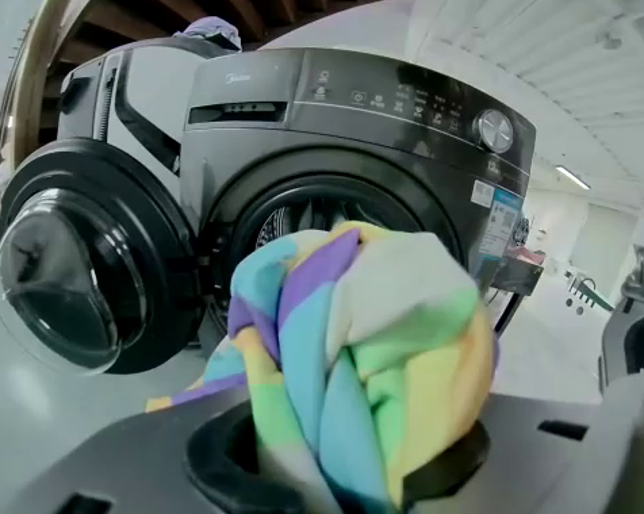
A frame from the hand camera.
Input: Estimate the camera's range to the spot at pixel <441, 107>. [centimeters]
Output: 21.8
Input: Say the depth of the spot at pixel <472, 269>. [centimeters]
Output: 29.2
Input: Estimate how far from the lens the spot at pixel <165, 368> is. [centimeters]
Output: 57.4
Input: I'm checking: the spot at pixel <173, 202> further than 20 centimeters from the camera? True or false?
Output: true
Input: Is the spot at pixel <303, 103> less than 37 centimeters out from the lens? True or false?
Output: true
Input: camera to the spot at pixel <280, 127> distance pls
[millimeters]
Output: 260
